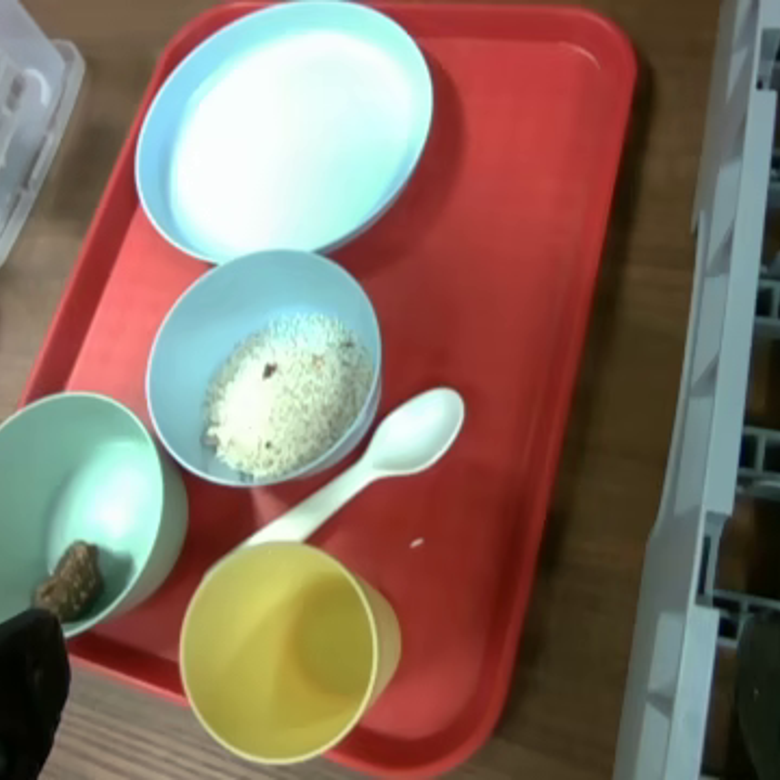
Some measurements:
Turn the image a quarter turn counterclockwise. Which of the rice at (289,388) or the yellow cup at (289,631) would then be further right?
the yellow cup
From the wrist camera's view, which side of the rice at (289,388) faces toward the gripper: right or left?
right
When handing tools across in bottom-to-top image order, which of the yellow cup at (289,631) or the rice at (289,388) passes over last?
the rice
